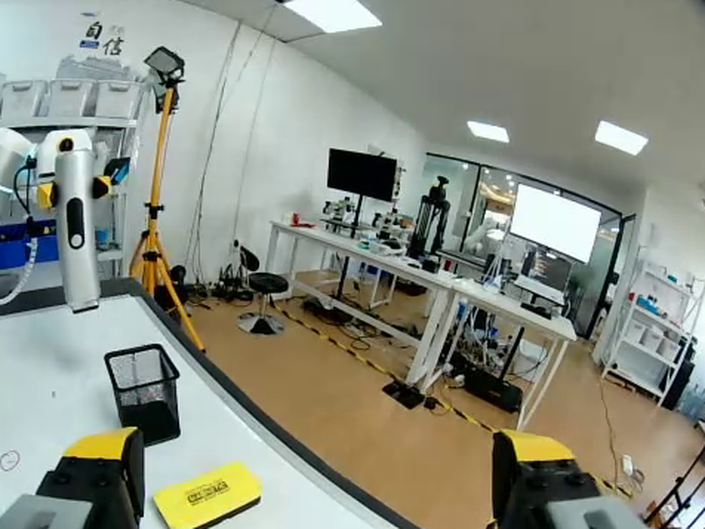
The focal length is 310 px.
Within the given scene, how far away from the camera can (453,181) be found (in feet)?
18.39

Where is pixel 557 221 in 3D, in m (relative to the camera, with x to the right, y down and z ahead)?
(1.325, -0.312, 1.686)

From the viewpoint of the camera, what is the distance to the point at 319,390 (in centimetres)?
168.2

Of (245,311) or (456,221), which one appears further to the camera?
(456,221)

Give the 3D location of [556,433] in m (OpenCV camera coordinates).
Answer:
(1.501, 1.121, 1.629)

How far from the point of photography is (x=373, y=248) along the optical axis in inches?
81.17

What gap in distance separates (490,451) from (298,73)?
3696 millimetres

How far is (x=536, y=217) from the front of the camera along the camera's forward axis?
1.78 meters

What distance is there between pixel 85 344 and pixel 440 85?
387.2 cm

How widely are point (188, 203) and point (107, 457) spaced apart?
2710 mm

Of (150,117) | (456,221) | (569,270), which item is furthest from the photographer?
(456,221)

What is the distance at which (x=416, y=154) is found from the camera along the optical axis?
550.6 centimetres

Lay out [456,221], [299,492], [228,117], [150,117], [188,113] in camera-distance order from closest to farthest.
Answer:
[299,492], [150,117], [188,113], [228,117], [456,221]

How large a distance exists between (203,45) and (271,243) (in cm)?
192.5

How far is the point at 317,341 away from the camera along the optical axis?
2272mm

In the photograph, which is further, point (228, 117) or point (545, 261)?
point (228, 117)

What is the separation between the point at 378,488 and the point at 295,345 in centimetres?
123.2

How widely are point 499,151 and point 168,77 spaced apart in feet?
17.06

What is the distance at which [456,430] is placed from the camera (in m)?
1.55

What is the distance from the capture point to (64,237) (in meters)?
0.23

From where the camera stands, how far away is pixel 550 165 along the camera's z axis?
14.344 ft

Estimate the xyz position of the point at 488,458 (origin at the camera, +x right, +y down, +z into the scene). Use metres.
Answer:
(0.774, 1.014, 1.340)

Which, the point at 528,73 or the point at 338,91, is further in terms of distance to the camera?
the point at 338,91
